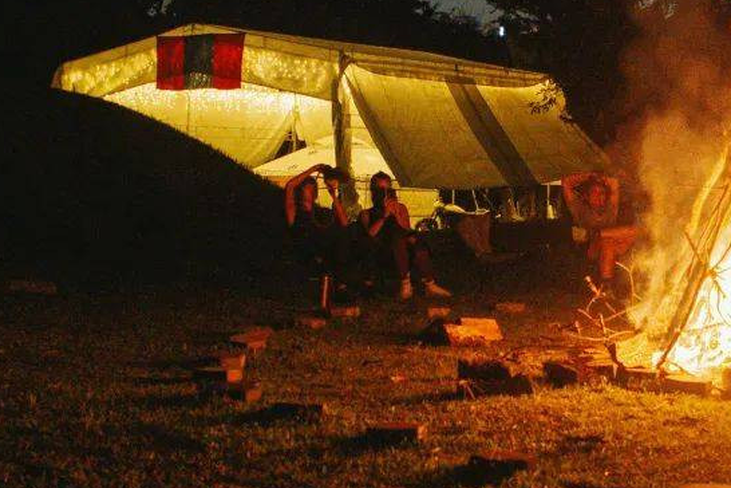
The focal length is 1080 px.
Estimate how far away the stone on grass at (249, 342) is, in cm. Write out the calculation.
Opposite edges: (229, 344), (272, 332)
Actual span: about 34.4 cm
Apparent span = sqrt((272 - 229)^2 + (344 - 332)^2) = 45 px
Depth = focal length * actual span / apparent span = 1080 * 34.4 / 45 = 825.6 cm
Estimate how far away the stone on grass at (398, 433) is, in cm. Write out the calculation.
Opposite edges: (362, 434), (426, 434)
Actual span: about 32.3 cm
Apparent span = 426 - 362 = 64 px
Depth = focal length * actual span / apparent span = 1080 * 32.3 / 64 = 545.1 cm
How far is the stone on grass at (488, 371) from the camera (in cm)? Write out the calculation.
Opposite edges: (456, 369), (512, 369)
Actual span: about 36.3 cm
Apparent span = 512 - 456 = 56 px
Depth = focal length * actual span / apparent span = 1080 * 36.3 / 56 = 700.1 cm
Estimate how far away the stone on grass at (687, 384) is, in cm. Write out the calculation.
Opposite edges: (659, 381), (714, 387)
Actual span: about 35.3 cm
Apparent span = sqrt((714 - 659)^2 + (387 - 381)^2) = 55 px
Depth = focal length * actual span / apparent span = 1080 * 35.3 / 55 = 693.2 cm
